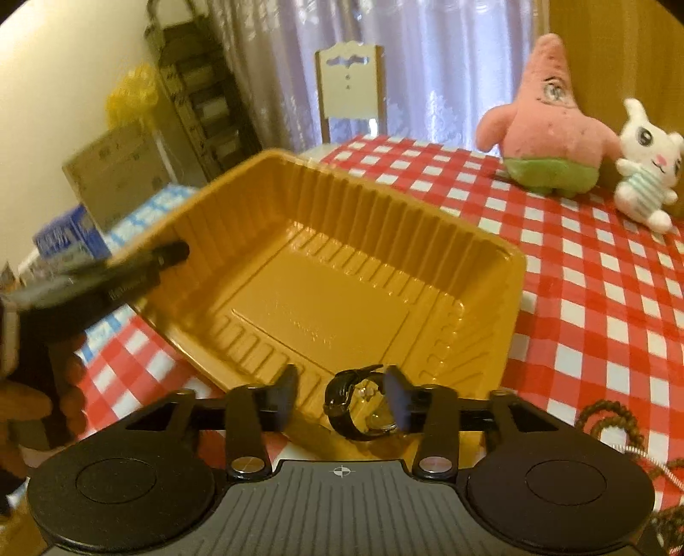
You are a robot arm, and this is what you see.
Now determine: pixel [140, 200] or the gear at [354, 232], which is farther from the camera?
I can't spot any gear.
Give the pixel coordinates of the ribbed golden-yellow plastic tray.
[334, 274]
Pixel [428, 140] vs pixel [235, 325]: how much deeper into the scene is the first? In cm, please.
108.5 cm
